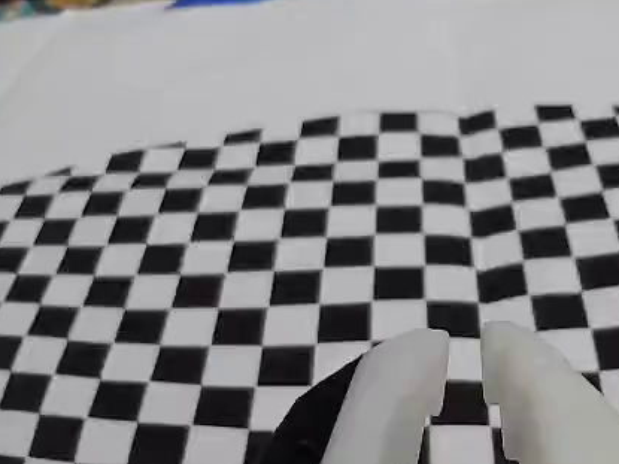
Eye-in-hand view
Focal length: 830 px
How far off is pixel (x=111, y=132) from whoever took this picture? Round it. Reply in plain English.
From the viewpoint of this photo, pixel (x=111, y=132) is 0.45 metres away.
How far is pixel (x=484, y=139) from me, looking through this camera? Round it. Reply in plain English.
In camera coordinates, pixel (x=484, y=139) has a depth of 0.40 metres.
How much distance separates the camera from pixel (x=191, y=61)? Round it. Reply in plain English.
Pixel (x=191, y=61) sits 0.50 metres from the camera.
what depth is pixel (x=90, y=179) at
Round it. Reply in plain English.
Looking through the camera, pixel (x=90, y=179) is about 0.41 metres away.
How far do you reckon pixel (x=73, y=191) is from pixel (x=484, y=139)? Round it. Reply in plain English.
The straight-line distance between pixel (x=73, y=191) and pixel (x=484, y=139) is 0.21 metres.
